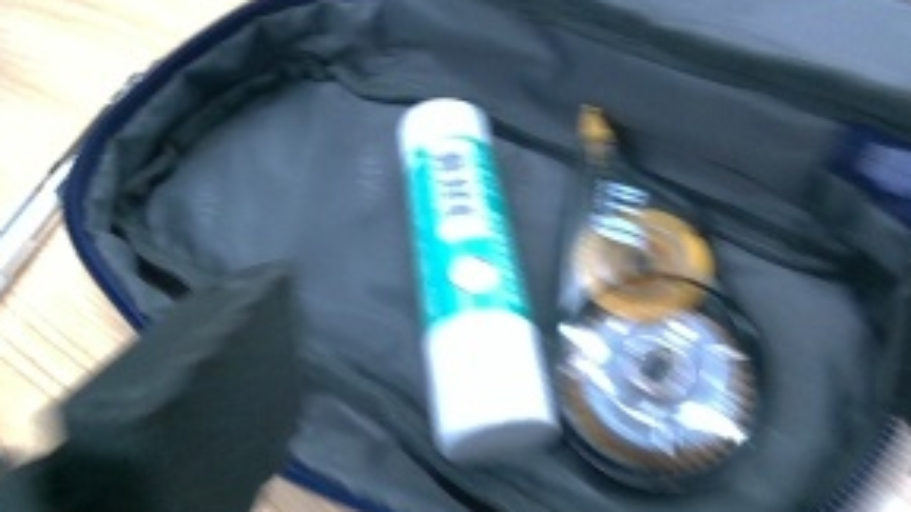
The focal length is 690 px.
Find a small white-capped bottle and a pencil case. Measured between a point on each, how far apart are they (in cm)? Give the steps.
Small white-capped bottle: at (491, 399), depth ≈ 14.2 cm
Pencil case: at (805, 93), depth ≈ 15.4 cm
Offset in the image plane ≈ 9.6 cm
Depth offset = 15.4 - 14.2 = 1.2 cm
Total distance = √(offset in the image plane² + depth offset²) = √(9.6² + 1.2²) = 9.7 cm
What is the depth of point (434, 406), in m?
0.149
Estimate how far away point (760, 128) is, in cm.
16.6
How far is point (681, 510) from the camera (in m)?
0.145
